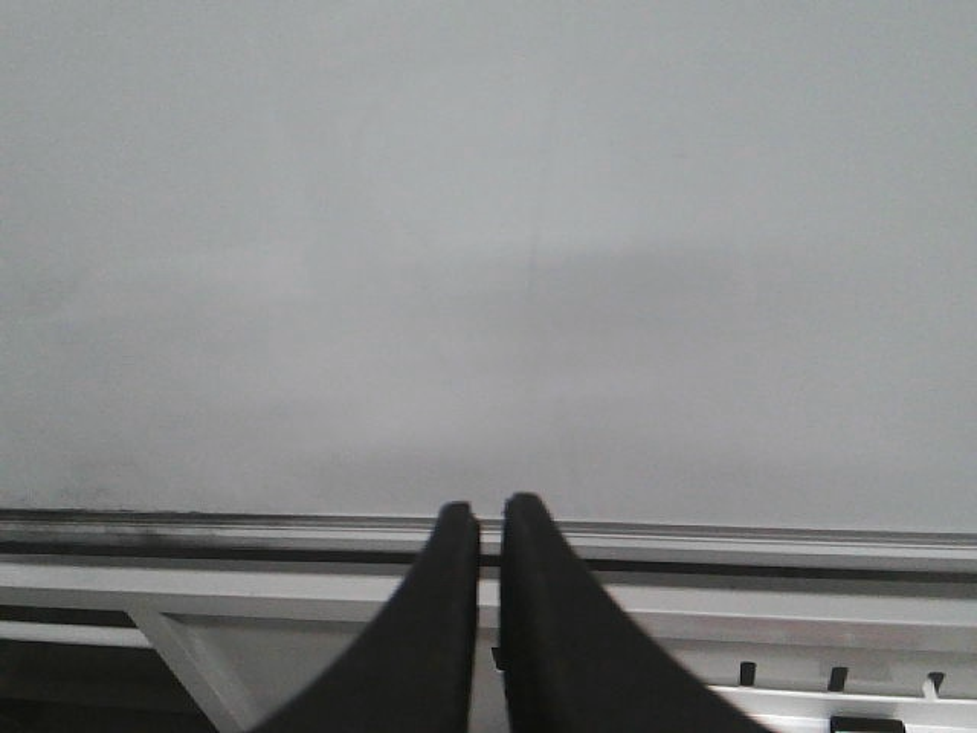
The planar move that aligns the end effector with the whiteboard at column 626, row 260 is 4.0 centimeters right and 1.9 centimeters up.
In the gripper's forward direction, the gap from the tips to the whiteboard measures 11.6 centimeters.
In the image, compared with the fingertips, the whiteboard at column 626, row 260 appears higher.
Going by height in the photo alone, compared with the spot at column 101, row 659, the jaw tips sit higher.
